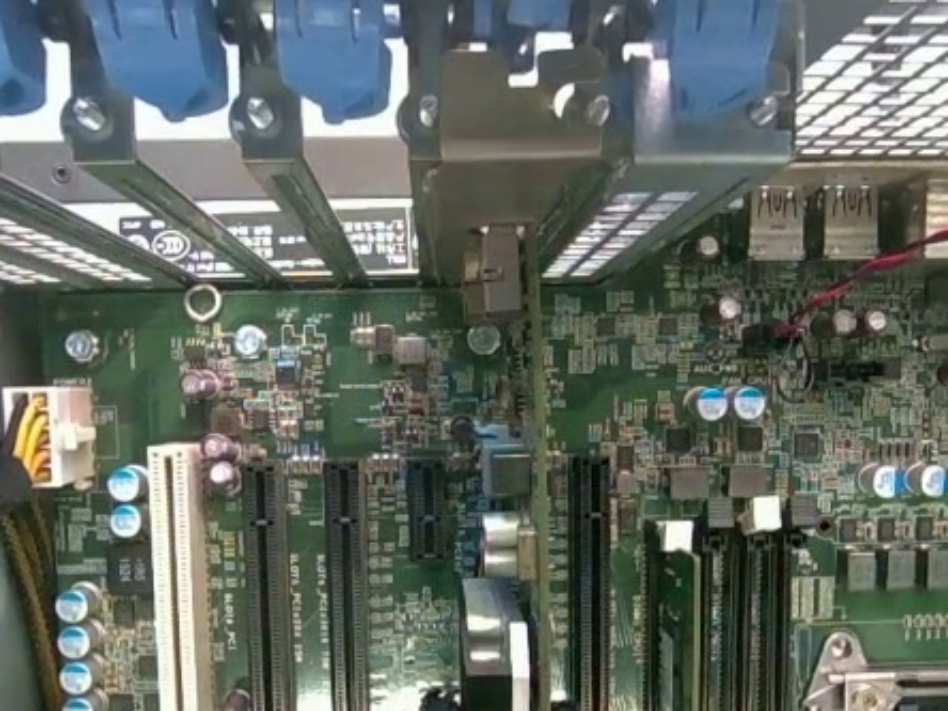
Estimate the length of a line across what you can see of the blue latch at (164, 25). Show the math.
Actual size ≈ 1.2 cm
Edges: (99, 42), (213, 14)
Size in the image = √((213 − 99)² + (42 − 14)²) = 117 px
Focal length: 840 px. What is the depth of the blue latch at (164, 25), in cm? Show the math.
Distance from the camera = focal length × actual size / size in the image = 840 × 1.2 / 117 = 8.6 cm
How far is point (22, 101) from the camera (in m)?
0.095
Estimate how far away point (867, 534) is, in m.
0.218
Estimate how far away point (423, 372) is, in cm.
21.2
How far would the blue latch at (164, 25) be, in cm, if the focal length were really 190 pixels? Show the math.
Distance from the camera = focal length × actual size / size in the image = 190 × 1.2 / 117 = 1.9 cm
